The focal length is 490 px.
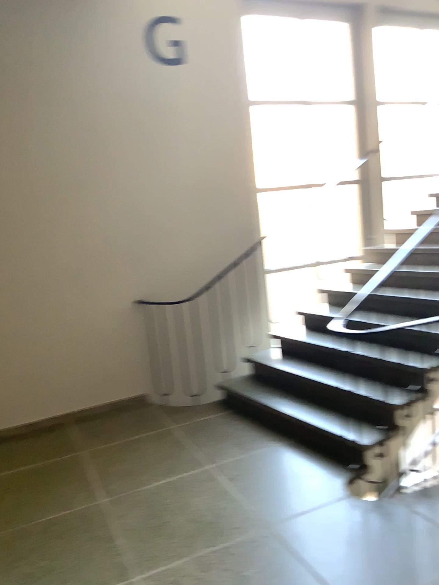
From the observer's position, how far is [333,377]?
3.58m

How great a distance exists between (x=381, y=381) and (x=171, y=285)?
2.00 m

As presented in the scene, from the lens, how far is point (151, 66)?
164 inches

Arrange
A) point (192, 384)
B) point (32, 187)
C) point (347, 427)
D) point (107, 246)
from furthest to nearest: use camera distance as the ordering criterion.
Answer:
point (192, 384) → point (107, 246) → point (32, 187) → point (347, 427)

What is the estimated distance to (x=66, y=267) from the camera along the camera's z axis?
13.1ft

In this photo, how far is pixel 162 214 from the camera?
433cm

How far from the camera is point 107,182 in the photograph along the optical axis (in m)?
4.10

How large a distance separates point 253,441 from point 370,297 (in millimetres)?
1733

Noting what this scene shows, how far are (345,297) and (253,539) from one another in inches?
119

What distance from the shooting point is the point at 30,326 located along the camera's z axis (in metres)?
3.91

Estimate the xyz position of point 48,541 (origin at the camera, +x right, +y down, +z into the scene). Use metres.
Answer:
(-0.88, 1.28, 2.48)

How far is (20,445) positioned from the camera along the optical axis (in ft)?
12.1

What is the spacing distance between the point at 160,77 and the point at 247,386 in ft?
9.16

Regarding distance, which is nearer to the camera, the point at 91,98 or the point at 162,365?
the point at 91,98

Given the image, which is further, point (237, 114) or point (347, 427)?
point (237, 114)

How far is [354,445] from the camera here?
2688mm

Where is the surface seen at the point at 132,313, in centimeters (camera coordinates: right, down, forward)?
(-78, 20, 430)

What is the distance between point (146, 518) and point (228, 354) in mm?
2245

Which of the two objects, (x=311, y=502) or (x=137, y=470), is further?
(x=137, y=470)

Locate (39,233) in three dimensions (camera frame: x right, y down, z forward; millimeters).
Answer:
(-1450, -461, 3887)

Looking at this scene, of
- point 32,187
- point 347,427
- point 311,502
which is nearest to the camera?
point 311,502

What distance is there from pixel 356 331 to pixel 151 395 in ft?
6.23

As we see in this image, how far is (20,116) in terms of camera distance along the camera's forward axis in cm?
376
